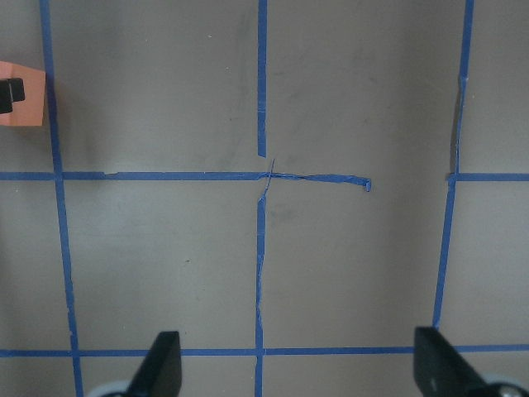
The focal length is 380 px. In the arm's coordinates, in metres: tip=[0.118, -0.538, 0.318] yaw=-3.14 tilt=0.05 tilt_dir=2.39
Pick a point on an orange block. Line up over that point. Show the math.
Orange block: at (28, 111)
Going straight down, the gripper lands at: (268, 210)
Error right in the picture ≈ -0.260 m
Error up in the picture ≈ 0.123 m
Picture right, in the arm's axes = (cos(yaw), sin(yaw)) = (cos(-3.14), sin(-3.14)) = (-1.000, -0.002)
Picture up, in the arm's axes = (-sin(yaw), cos(yaw)) = (0.002, -1.000)
Move = error right × picture right + error up × picture up = -0.260 × (-1.000, -0.002) + 0.123 × (0.002, -1.000) = (0.260, -0.122) m
New position = tip + move = (0.118, -0.538) + (0.260, -0.122) = (0.378, -0.660) m
Distance to move = √(0.260² + (-0.122)²) = 0.287 m
Lined up already (within 0.02 m)? 0.287 ≥ 0.02, so no
